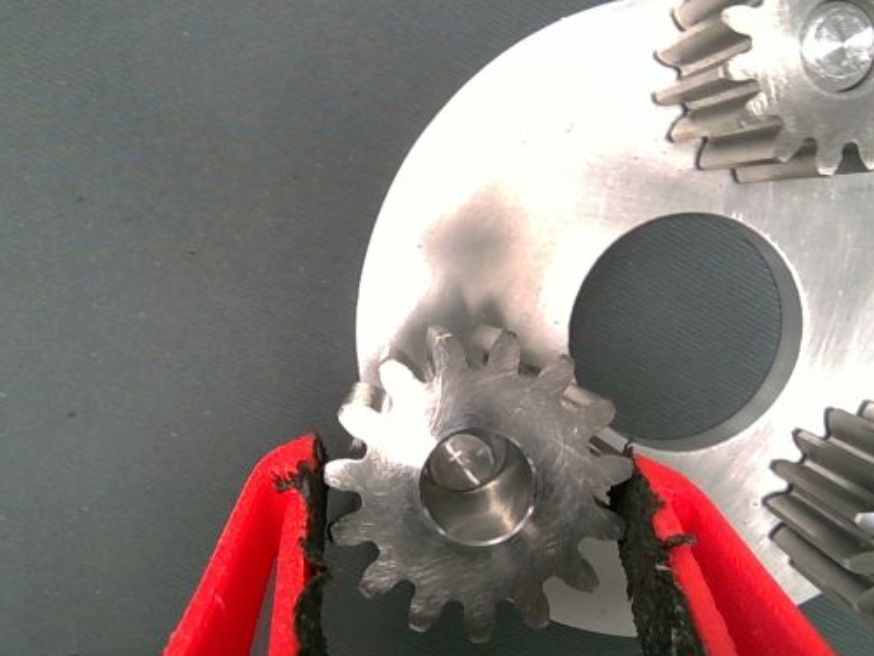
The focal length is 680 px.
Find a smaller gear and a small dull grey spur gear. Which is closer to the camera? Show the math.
Smaller gear: pixel (866, 510), depth ≈ 12.6 cm
Small dull grey spur gear: pixel (482, 478), depth ≈ 9.4 cm
Compare the depths: 9.4 < 12.6
Answer: small dull grey spur gear
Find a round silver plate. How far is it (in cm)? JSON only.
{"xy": [546, 157], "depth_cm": 13.7}
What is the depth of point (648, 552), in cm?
8.1
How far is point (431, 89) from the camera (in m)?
0.140
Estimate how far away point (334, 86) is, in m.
0.139
